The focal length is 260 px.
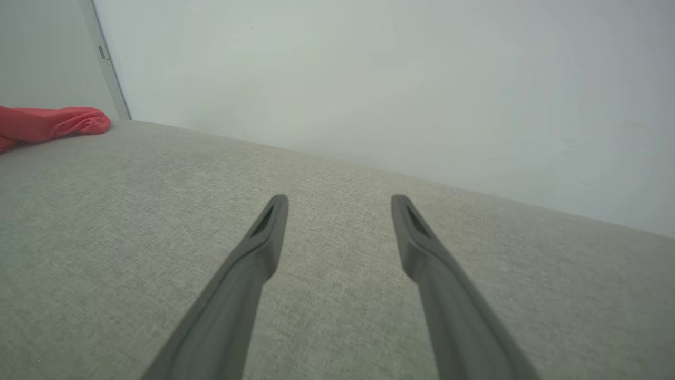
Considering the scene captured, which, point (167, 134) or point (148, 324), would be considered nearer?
point (148, 324)

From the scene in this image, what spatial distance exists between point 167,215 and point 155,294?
0.081 m

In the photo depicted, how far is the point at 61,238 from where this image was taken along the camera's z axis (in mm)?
176

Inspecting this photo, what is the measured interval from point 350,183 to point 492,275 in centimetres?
15.2

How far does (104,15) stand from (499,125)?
40.48 inches

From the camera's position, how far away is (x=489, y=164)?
0.437 m

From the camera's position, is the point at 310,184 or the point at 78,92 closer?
the point at 310,184

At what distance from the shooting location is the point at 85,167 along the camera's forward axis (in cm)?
27.7

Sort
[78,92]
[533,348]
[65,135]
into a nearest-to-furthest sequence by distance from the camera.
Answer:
[533,348] < [65,135] < [78,92]

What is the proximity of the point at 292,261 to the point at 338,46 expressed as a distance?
42.2cm

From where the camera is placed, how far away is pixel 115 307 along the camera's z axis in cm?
13.4

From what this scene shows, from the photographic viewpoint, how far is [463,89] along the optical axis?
0.408 metres

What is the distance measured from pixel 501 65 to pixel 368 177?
280 millimetres

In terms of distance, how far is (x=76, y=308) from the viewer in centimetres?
13.1

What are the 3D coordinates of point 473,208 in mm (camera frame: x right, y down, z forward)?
(133, 21, 246)

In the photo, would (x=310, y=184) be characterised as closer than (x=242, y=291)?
No

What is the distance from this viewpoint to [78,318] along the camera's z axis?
127mm

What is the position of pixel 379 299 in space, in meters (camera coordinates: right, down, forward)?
(0.025, 0.064, 0.146)

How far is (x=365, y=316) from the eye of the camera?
13.6cm

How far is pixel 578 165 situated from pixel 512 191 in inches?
3.84

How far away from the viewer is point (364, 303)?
0.143 meters

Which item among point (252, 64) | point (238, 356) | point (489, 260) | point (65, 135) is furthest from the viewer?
point (252, 64)

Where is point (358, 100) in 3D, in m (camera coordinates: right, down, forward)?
(0.043, -0.165, 0.485)
